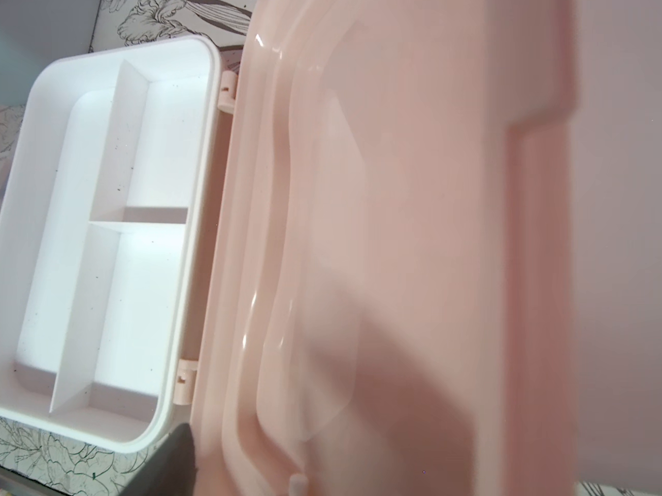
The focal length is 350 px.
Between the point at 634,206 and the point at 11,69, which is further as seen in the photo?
the point at 11,69

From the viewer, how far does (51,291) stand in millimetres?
226

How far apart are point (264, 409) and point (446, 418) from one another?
0.080m

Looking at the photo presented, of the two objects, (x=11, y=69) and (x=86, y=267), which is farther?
(x=11, y=69)

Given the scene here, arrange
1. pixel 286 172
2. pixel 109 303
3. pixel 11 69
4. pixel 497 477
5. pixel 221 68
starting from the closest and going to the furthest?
pixel 497 477
pixel 286 172
pixel 221 68
pixel 109 303
pixel 11 69

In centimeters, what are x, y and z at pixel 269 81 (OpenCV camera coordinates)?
(-3.3, -8.2, 18.0)

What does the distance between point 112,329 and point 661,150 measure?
10.37 inches

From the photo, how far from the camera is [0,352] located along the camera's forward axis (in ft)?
0.712

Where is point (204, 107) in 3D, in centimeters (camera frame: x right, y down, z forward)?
(-7.0, -7.2, 18.7)

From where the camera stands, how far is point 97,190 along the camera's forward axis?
0.206 metres

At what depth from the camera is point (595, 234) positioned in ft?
0.362

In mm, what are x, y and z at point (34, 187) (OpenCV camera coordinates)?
(-212, -40, 232)

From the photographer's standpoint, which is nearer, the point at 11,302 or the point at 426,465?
the point at 426,465

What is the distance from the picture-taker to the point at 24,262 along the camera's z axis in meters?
0.228

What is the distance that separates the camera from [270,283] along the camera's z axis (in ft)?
0.541

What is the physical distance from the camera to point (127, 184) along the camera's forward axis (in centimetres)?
22.1

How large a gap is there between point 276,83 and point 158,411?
0.163m

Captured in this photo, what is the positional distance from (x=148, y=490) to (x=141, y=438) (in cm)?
11.3

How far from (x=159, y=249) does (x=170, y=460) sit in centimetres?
15.5

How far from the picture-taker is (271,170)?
0.562 feet

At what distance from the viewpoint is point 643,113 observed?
112 mm

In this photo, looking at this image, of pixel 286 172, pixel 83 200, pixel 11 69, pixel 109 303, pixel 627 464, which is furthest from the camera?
pixel 11 69

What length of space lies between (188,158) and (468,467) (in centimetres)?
20.6
